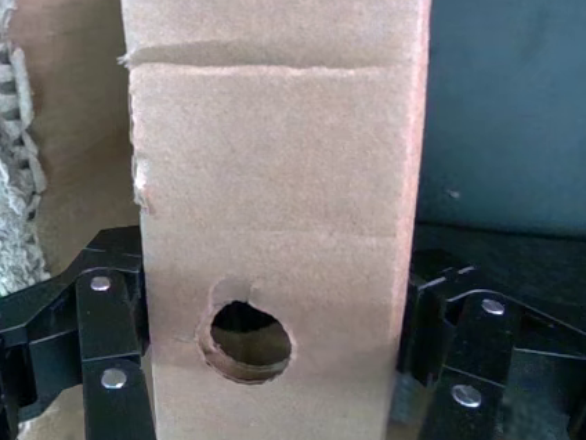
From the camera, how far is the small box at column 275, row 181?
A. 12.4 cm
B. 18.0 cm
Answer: A
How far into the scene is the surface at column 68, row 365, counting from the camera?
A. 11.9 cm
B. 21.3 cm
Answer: A
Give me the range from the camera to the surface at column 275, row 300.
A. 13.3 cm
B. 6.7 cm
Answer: A
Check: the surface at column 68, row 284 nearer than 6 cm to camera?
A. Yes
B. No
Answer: B
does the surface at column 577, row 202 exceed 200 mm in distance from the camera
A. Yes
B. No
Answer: A
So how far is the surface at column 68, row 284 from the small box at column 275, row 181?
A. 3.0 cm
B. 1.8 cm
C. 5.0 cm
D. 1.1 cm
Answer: C
